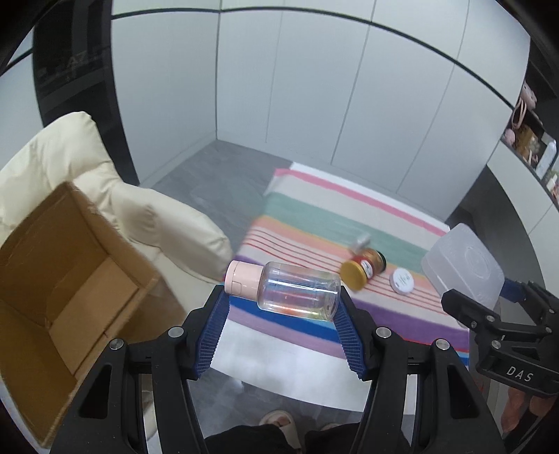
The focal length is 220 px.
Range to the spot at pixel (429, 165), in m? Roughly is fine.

~0.98 m

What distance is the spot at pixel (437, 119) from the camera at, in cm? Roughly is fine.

~77 cm

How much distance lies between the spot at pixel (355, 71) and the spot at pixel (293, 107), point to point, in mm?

~447 mm

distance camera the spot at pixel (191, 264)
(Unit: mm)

~378 mm

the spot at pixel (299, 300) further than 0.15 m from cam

nope

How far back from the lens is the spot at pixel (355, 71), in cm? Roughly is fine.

~82 cm

